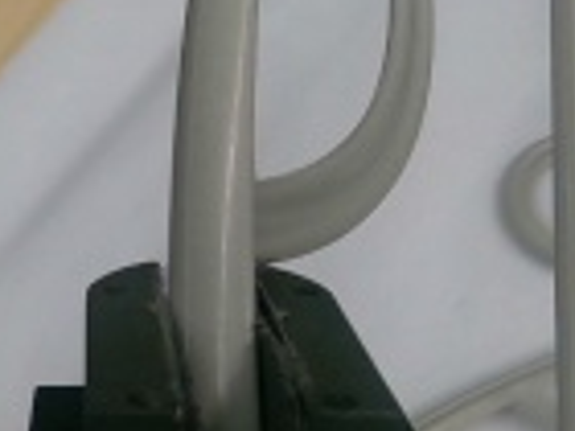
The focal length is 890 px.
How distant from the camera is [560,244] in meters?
0.353

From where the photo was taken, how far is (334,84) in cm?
41.4

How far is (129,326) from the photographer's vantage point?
0.318ft

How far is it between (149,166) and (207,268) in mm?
308

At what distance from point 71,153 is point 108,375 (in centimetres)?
33.5

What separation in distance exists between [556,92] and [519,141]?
0.024 m

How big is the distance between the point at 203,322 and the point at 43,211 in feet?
1.032

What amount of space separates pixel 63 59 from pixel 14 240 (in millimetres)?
102

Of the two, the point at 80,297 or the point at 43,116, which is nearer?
the point at 80,297

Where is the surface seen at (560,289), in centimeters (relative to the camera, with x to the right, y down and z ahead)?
(9.6, 2.8, 34.4)

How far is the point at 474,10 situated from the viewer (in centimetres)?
42.9

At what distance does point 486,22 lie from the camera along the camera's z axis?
0.424 metres

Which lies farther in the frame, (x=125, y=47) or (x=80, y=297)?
(x=125, y=47)

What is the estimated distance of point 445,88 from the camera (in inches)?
16.02

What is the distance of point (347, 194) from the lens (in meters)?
0.166

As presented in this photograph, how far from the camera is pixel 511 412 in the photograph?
1.080 feet

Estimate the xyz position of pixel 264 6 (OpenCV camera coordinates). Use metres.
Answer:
(-0.013, -0.100, 0.441)

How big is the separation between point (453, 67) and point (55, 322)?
0.673ft

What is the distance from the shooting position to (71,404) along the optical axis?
0.292 ft

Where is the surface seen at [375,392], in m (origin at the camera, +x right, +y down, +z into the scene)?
(0.008, 0.017, 0.085)
